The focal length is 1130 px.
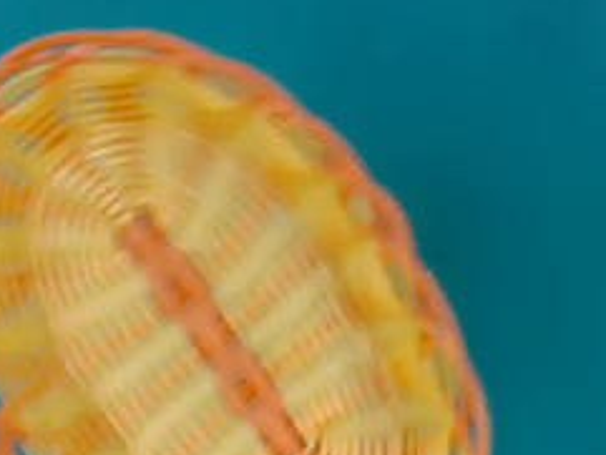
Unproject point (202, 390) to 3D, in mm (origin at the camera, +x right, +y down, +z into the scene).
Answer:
(-34, 55, 380)

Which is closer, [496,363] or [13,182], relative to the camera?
[13,182]

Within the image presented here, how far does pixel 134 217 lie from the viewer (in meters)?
0.383

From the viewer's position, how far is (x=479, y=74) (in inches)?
19.43

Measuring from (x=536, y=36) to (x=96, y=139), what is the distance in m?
0.209

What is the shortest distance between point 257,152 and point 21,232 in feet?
0.272

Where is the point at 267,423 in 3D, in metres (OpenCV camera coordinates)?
(-0.012, 0.066, 0.379)

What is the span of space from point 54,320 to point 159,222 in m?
0.048

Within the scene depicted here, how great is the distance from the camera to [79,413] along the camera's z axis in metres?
0.378

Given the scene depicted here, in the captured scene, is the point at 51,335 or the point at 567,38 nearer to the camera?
the point at 51,335

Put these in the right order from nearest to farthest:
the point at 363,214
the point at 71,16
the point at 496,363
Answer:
the point at 363,214, the point at 496,363, the point at 71,16

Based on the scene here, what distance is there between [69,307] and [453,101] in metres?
0.199

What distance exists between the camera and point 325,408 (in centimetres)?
37.4

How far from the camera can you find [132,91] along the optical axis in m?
0.370

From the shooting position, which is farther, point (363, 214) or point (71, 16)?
point (71, 16)

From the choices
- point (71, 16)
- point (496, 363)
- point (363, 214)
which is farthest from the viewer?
point (71, 16)

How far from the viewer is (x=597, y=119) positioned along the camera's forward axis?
48.5cm

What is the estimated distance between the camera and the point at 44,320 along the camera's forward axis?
1.247 ft

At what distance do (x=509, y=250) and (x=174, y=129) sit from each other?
173 millimetres

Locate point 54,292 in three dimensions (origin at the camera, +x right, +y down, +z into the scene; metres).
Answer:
(-0.083, 0.022, 0.381)

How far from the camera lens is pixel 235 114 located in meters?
0.364

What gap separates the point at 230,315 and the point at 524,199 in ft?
0.536

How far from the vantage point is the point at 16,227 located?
1.245 feet
